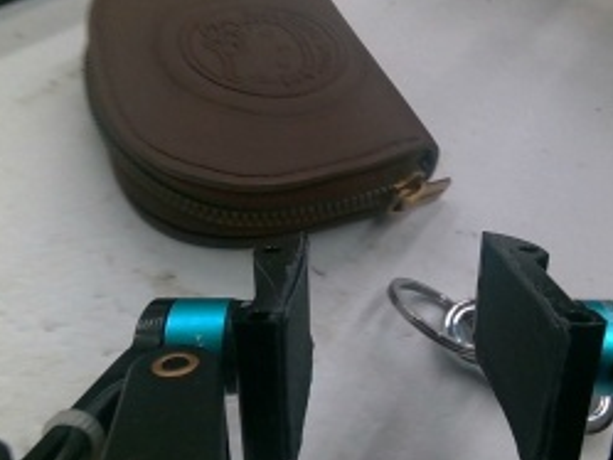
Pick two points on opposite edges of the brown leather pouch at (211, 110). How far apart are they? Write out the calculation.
Actual size: about 8.7 cm
Opposite edges: (94, 110), (412, 110)
Apparent size = 412 - 94 = 318 px
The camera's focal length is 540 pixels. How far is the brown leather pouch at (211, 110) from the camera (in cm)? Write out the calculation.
Depth = focal length * actual size / apparent size = 540 * 8.7 / 318 = 14.8 cm
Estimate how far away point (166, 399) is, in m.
0.062
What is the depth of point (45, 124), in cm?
16.4
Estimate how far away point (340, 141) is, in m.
0.143
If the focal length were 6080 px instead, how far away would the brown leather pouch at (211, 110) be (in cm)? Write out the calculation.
Depth = focal length * actual size / apparent size = 6080 * 8.7 / 318 = 166.3 cm
